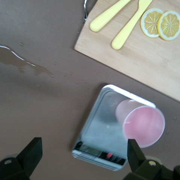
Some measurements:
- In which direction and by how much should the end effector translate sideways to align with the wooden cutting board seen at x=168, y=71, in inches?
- 7.3 inches right
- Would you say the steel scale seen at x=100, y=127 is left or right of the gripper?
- right
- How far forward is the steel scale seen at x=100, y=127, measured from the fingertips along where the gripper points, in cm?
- 16.7 centimeters
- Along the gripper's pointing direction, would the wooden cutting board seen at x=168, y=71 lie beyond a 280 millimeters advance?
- nope
